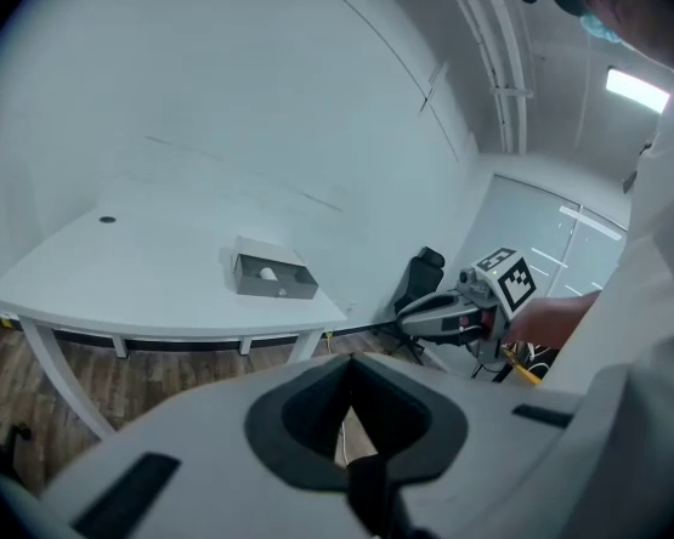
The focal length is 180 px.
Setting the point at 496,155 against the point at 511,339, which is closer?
the point at 511,339

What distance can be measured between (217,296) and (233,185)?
20.73 inches

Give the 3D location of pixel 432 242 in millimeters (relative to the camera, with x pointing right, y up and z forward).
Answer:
(1089, 311, 1912)

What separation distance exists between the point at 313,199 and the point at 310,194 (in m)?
0.034

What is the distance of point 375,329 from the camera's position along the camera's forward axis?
6.735 ft

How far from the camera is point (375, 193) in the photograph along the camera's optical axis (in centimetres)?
113.7

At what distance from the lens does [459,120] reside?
4.129ft

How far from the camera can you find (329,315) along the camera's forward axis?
547 millimetres

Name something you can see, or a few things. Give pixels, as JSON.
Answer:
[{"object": "box", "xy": [273, 276]}]

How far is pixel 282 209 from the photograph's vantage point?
2.800 ft

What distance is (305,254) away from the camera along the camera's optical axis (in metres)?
1.056

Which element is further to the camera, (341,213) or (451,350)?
(451,350)

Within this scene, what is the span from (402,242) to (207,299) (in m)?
1.513

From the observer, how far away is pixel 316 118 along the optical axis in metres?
0.714

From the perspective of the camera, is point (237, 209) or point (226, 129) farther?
point (237, 209)

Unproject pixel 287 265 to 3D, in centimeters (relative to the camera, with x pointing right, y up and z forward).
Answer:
(-17.3, 1.5, 62.9)

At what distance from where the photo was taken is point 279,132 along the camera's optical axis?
26.42 inches

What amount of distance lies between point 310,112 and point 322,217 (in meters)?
0.540
